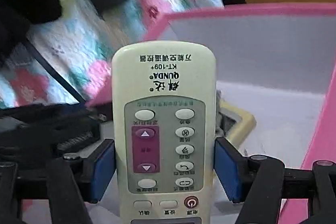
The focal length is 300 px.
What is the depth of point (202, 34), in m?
0.320
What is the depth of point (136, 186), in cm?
12.1
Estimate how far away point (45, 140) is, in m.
0.189
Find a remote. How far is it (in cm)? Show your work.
Position in the image: (164, 121)
Endpoints: (114, 137), (216, 132)
Apparent size = sqrt((216 - 114)**2 + (137 - 132)**2) = 102 px
Actual size ~ 4.2 cm
Distance = focal length * actual size / apparent size = 300 * 4.2 / 102 = 12.4 cm
